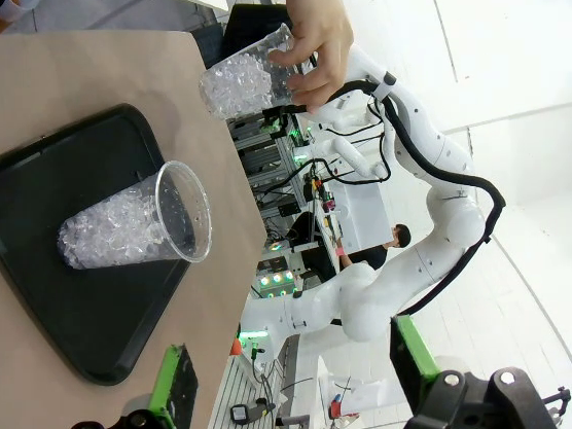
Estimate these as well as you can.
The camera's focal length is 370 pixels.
Question: distance camera the point at column 515, row 35
In metres, please. Answer in JSON.
Answer: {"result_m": 3.10}

Question: Please compare the point at column 20, row 180 and the point at column 325, row 183 and say which is nearer to the camera. Answer in JSON.
Answer: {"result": "point at column 20, row 180"}

Question: More than 1 m between the camera and the point at column 465, row 85? Answer in JSON.
Answer: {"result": true}

Question: depth of the point at column 423, row 75
In metres, please. Answer in JSON.
Answer: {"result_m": 3.53}

Question: what is distance of the point at column 429, row 48 to the camera
In metres, please. Answer in JSON.
Answer: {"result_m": 3.39}

Question: Can you measure the point at column 465, row 85 to the point at column 325, row 183 in metres? Answer in JSON.
Answer: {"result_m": 1.97}

Question: How far off is the point at column 564, row 2 from whoever took this picture in metres? Answer in JSON.
Answer: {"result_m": 2.75}

Question: Tell me how far it is between the point at column 429, row 48 and the point at column 564, row 2. In metres, please. Answer in JSON.
Answer: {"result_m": 1.83}

